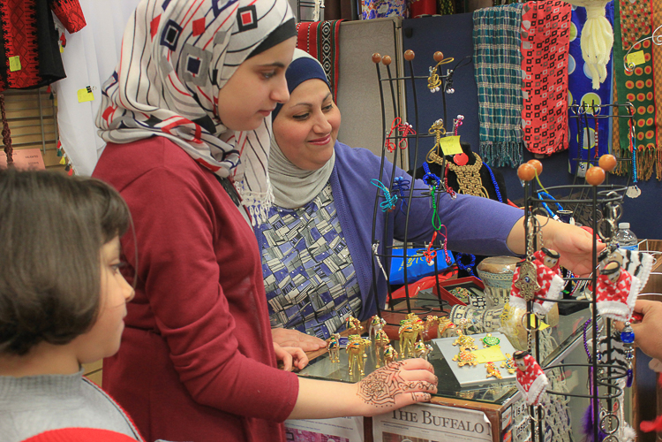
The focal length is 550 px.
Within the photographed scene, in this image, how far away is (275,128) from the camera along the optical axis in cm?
133

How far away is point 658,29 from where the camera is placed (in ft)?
7.77

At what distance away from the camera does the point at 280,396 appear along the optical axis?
817 millimetres

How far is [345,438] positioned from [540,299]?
0.46 meters

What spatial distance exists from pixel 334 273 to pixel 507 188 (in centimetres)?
182

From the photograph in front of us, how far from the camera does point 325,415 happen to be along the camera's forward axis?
2.89 ft

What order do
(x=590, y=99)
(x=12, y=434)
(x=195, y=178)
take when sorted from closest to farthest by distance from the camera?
(x=12, y=434)
(x=195, y=178)
(x=590, y=99)

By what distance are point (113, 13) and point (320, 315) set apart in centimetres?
173

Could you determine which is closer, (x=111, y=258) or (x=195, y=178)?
(x=111, y=258)

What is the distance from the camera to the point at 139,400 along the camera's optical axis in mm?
853

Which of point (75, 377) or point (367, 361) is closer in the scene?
point (75, 377)

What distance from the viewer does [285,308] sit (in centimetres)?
130

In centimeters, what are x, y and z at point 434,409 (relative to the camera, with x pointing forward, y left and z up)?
(92, -17, -31)

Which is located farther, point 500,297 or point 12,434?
point 500,297

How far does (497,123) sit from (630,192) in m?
0.70

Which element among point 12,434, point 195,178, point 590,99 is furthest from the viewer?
point 590,99

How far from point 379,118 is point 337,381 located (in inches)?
86.5

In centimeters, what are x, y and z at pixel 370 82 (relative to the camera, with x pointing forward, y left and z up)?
(301, -21, 75)

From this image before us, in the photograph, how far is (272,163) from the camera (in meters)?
1.39

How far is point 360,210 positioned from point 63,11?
1.47 meters

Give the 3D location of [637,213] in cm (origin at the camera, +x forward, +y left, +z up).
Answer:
(260, -145, 4)

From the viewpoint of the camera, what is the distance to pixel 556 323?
4.02 ft

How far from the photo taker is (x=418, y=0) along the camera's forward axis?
286 cm
